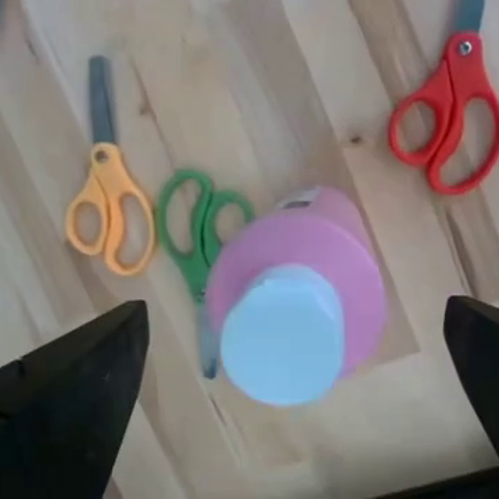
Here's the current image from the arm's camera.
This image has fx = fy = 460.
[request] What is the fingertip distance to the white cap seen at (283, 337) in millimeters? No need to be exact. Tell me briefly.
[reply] Estimated at 11 mm.
